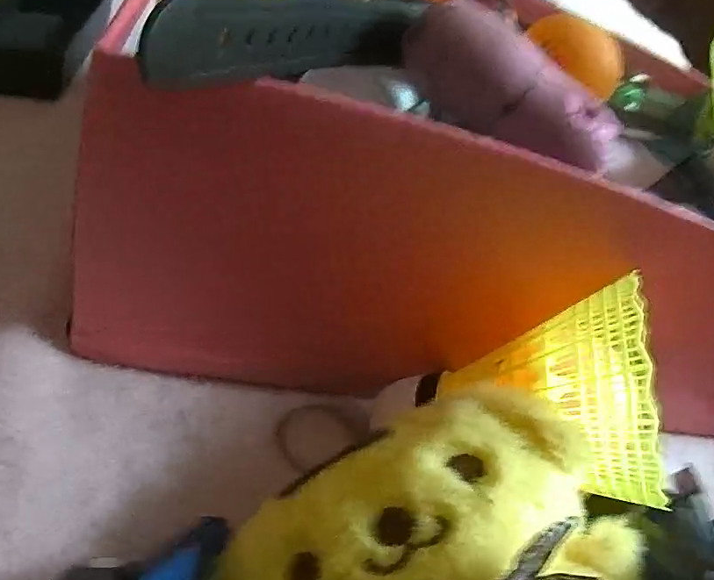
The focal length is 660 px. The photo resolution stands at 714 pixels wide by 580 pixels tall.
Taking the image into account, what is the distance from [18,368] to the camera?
162 mm

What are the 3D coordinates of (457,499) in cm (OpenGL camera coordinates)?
(1.8, -3.8, -11.4)

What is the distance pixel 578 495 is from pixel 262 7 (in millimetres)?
114

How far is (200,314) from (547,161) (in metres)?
0.095

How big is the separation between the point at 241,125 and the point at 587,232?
8.9 centimetres

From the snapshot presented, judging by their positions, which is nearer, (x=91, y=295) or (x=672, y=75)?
(x=91, y=295)

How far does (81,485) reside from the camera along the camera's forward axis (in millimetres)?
146

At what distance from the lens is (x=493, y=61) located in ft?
0.507

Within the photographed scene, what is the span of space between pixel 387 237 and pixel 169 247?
0.171ft

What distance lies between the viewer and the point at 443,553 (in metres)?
0.107

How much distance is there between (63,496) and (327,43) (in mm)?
122

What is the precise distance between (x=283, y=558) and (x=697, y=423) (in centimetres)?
18.9

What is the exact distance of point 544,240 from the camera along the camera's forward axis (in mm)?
161

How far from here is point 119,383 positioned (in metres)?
0.171

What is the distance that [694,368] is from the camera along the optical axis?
0.206 metres

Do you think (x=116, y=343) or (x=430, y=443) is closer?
(x=430, y=443)

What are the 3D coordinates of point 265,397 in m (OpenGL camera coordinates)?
(-0.026, -0.030, -0.184)

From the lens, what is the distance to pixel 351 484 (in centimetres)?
12.2

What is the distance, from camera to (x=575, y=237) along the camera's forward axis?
160 mm

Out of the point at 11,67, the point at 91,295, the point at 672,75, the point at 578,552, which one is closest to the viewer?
the point at 578,552

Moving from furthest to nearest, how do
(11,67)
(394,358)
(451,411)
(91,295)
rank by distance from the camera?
(11,67), (394,358), (91,295), (451,411)

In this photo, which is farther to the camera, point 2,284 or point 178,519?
point 2,284

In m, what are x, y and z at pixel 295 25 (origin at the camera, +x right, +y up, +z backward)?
(-0.014, 0.055, -0.130)
